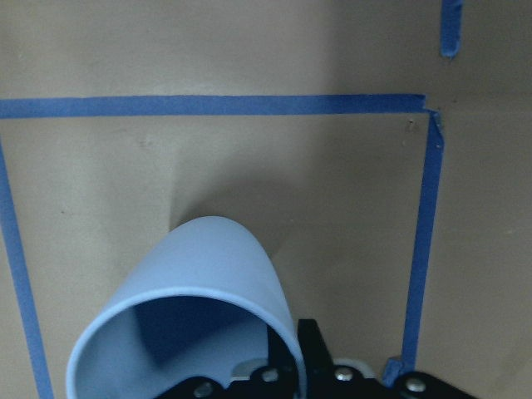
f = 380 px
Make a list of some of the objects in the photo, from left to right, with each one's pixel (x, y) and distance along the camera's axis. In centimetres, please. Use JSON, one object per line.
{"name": "blue tape", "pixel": [12, 241], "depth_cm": 22.2}
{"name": "blue tape", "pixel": [394, 368], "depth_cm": 25.3}
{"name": "blue tape", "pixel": [407, 103], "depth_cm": 20.2}
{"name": "blue tape", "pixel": [446, 27], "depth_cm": 19.1}

